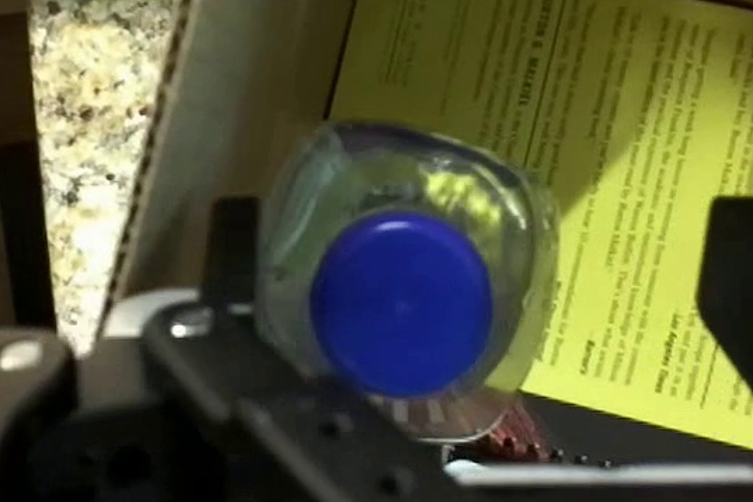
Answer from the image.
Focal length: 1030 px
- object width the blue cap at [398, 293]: 3.1 centimetres
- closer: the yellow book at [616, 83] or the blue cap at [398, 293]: the blue cap
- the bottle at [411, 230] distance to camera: 17.5 centimetres
